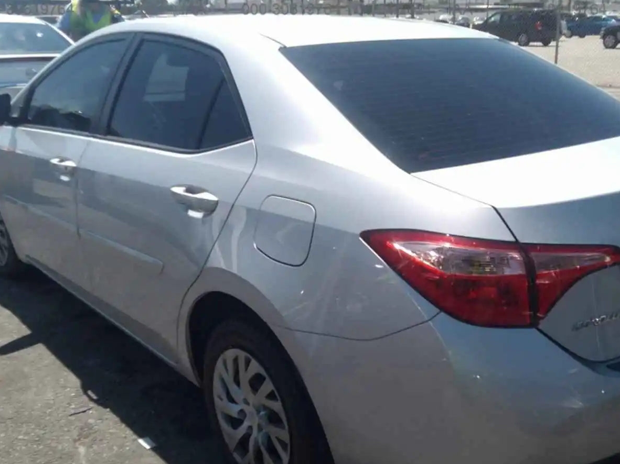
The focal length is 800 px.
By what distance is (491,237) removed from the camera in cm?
205

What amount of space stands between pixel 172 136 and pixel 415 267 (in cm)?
143

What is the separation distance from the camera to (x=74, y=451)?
10.8 ft

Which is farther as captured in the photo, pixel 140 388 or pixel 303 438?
pixel 140 388

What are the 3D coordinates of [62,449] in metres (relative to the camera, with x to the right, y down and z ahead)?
(-1.02, 0.90, 3.32)

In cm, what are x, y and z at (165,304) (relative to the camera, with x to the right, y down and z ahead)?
(-55, 28, 310)

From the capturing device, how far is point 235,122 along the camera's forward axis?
2875 mm

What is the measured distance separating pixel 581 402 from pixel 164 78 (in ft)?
7.08

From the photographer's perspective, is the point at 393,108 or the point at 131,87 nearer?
the point at 393,108

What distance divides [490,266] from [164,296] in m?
1.48

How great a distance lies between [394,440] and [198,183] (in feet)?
3.91

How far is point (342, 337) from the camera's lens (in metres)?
2.25

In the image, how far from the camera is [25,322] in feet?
15.5

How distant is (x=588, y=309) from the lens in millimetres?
2100

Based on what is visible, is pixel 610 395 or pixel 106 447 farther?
pixel 106 447

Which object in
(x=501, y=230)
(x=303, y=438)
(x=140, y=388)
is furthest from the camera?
(x=140, y=388)

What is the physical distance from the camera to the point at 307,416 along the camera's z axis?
2466mm

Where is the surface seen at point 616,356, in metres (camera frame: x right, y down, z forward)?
(0.86, 0.35, 2.16)

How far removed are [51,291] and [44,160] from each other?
1417 mm

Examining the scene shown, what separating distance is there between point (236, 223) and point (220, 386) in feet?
2.15

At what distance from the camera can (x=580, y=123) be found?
286 centimetres

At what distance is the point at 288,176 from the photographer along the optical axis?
2.53 meters

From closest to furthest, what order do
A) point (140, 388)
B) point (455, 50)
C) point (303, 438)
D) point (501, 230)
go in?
1. point (501, 230)
2. point (303, 438)
3. point (455, 50)
4. point (140, 388)
